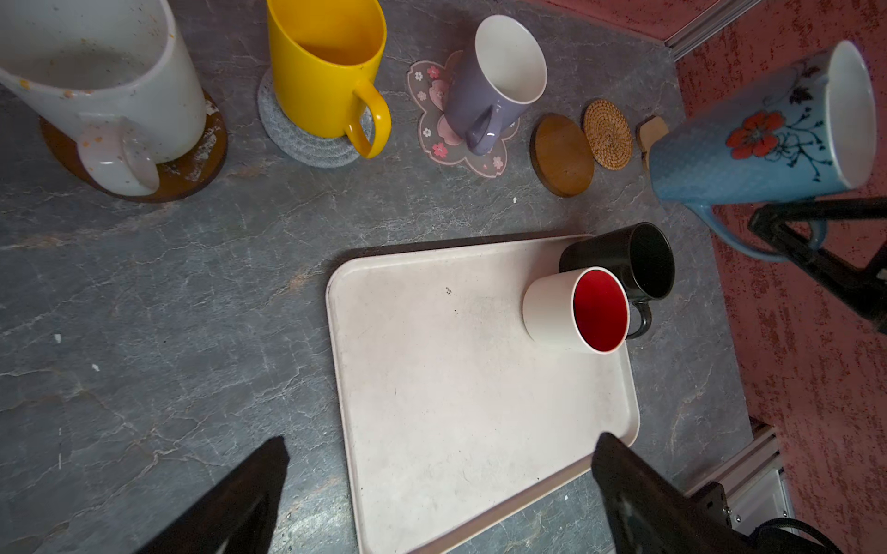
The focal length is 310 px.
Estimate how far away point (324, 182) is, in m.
0.305
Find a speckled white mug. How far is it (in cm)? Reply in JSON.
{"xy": [110, 91], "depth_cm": 16.0}
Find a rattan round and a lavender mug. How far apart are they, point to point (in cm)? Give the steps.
Rattan round: at (609, 134), depth ~ 49.1 cm
Lavender mug: at (490, 91), depth ~ 29.7 cm
Difference across the image ~ 22.3 cm
Depth difference = 49.1 - 29.7 = 19.4 cm
Total distance = sqrt(difference across the image**2 + depth difference**2) = sqrt(22.3**2 + 19.4**2) = 29.6 cm
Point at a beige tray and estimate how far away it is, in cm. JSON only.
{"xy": [432, 383], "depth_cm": 32.2}
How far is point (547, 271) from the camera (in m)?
0.406
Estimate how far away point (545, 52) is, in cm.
46.1
